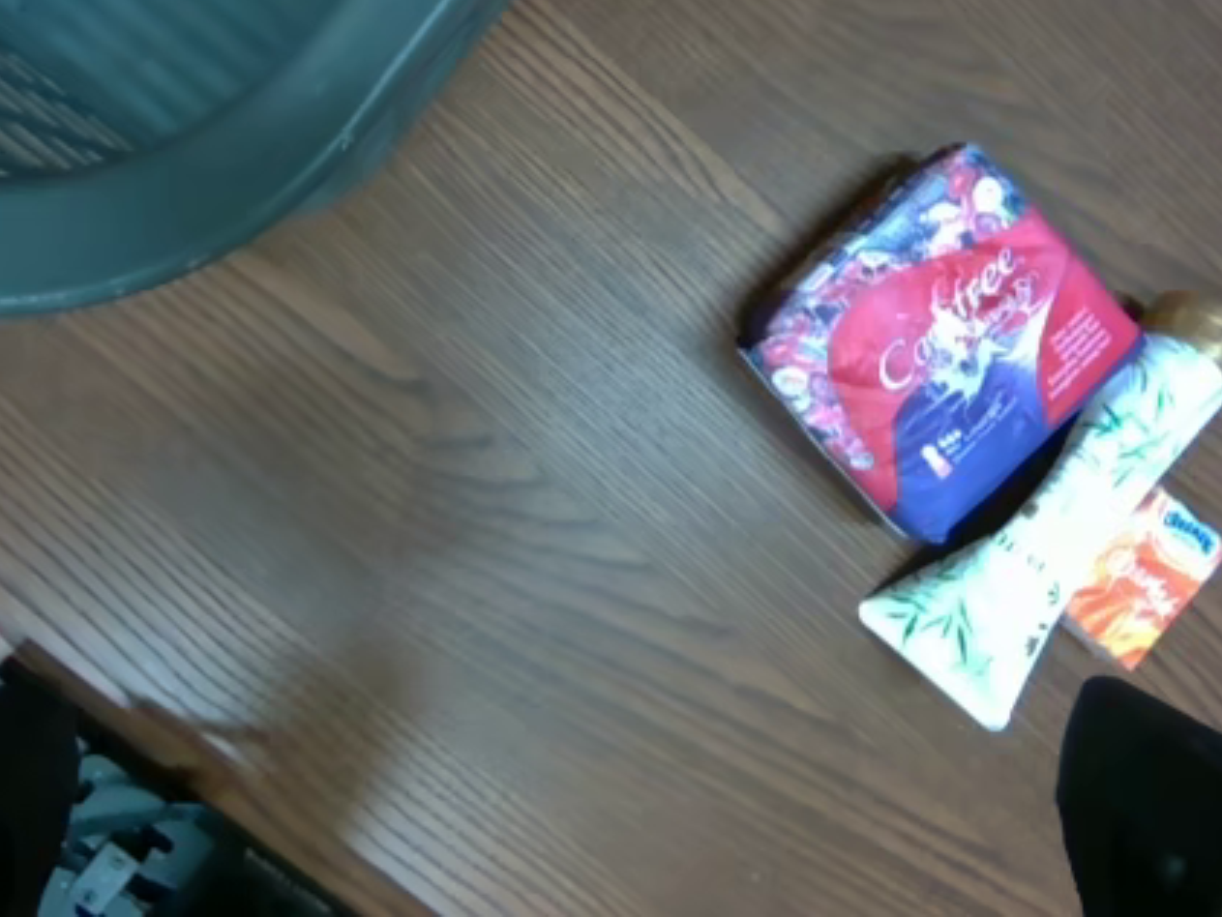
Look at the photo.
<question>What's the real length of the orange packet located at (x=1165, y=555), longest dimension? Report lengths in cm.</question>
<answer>7.5 cm</answer>
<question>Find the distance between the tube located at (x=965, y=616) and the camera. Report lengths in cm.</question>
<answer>40.3 cm</answer>
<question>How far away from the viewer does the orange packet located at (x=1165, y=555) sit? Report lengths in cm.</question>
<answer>42.5 cm</answer>
